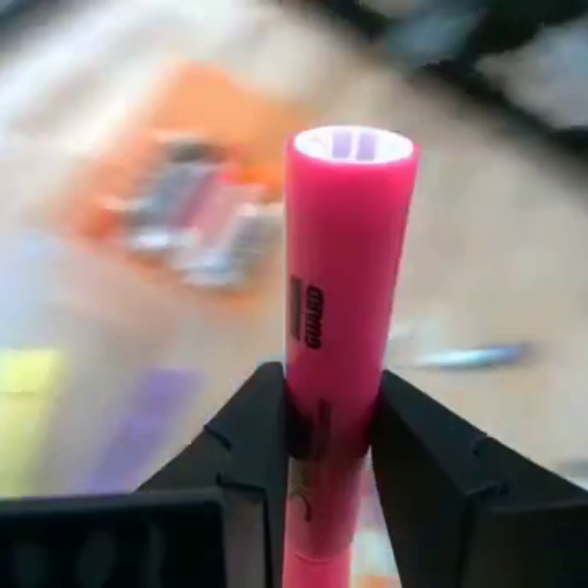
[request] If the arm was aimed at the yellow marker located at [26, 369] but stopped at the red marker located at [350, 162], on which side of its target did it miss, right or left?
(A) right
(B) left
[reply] (A)
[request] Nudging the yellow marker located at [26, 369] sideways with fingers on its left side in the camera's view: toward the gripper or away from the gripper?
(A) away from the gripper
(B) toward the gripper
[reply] (B)
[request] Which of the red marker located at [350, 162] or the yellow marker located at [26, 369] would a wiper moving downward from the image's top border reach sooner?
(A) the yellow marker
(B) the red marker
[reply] (B)
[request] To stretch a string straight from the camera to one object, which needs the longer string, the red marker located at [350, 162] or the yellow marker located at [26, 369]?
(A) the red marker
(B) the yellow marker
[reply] (B)
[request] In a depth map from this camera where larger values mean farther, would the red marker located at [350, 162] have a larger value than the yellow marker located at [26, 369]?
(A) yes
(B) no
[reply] (B)
